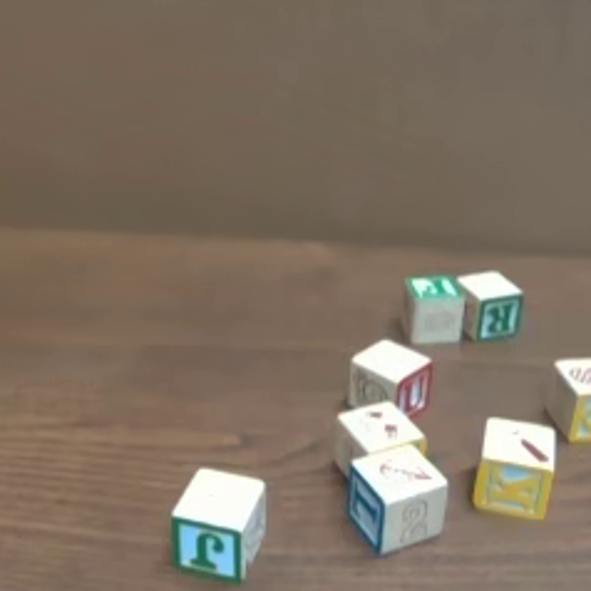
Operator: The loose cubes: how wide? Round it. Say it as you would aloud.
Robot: Three centimetres
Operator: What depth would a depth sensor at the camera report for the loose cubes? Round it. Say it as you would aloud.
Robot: Thirty-four centimetres
